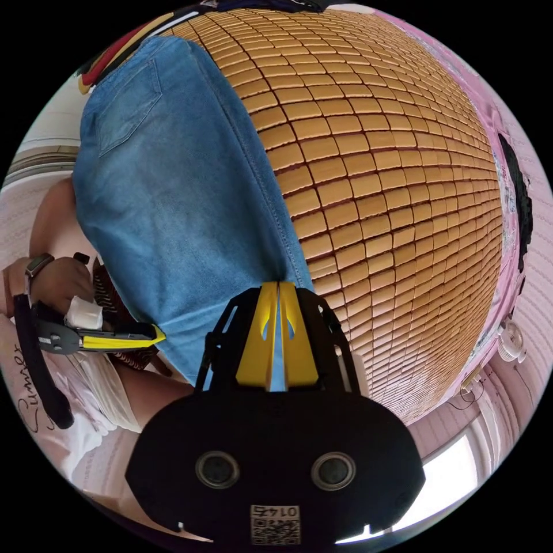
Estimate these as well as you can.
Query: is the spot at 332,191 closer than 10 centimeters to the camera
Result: No.
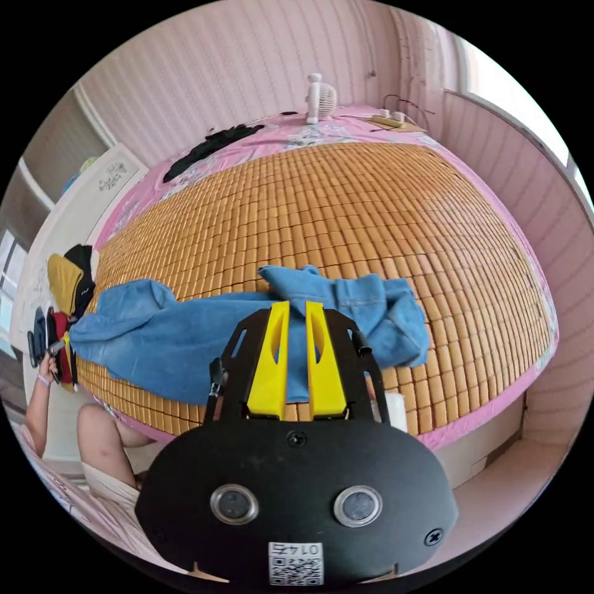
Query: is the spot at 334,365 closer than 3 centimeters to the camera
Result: No.
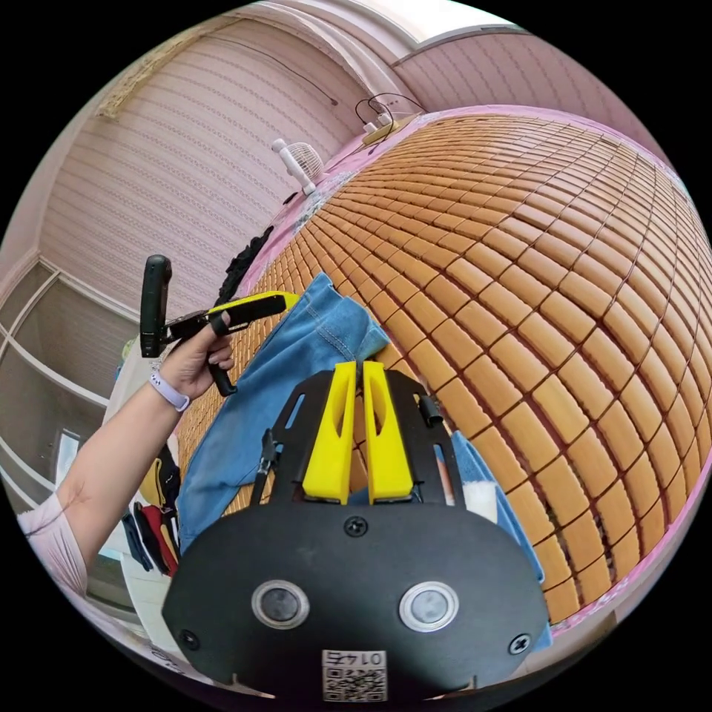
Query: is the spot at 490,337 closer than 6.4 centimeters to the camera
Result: No.
